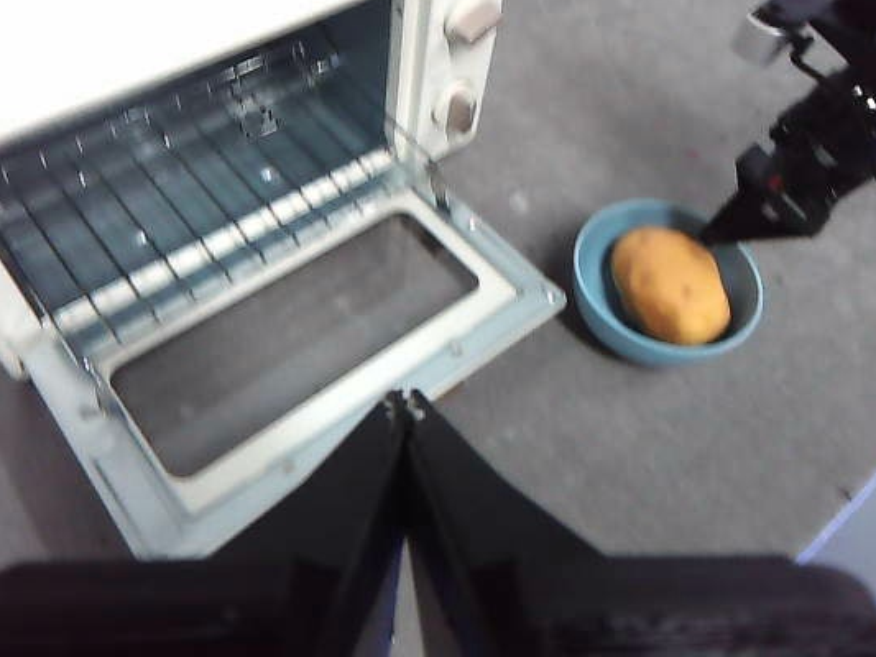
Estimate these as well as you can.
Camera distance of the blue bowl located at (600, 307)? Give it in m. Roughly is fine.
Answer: 0.47 meters
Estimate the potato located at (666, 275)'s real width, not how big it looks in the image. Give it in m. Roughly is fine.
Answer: 0.06 meters
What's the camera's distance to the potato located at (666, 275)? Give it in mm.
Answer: 487 millimeters
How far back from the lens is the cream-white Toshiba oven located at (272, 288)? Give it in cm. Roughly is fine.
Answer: 53 centimeters
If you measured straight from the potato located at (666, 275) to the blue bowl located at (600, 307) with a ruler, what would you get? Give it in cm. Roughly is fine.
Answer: 5 centimeters
